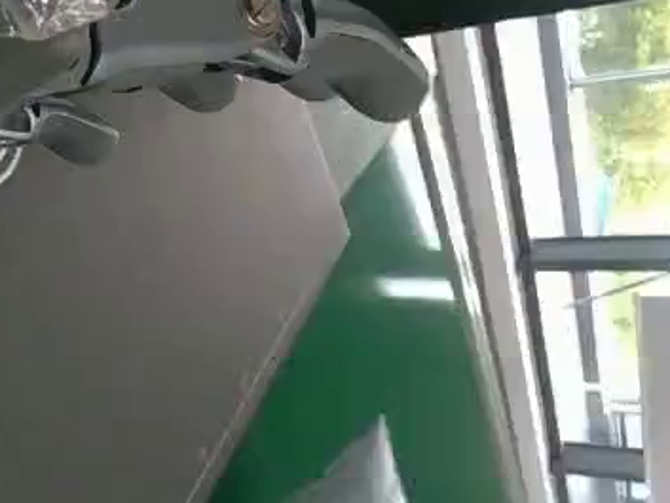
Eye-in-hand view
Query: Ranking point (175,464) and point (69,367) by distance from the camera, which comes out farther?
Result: point (175,464)
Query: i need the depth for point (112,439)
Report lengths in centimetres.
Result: 30.8 centimeters
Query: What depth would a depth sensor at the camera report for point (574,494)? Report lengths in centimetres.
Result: 287.4 centimeters
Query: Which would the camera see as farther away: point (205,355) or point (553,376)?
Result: point (553,376)
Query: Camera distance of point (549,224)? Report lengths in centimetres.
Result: 264.7 centimeters
